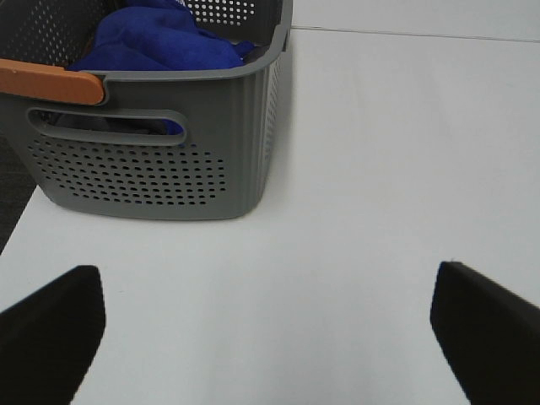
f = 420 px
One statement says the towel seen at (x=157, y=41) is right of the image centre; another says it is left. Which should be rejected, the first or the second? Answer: The first.
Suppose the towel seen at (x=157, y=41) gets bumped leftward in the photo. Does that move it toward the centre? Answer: No.
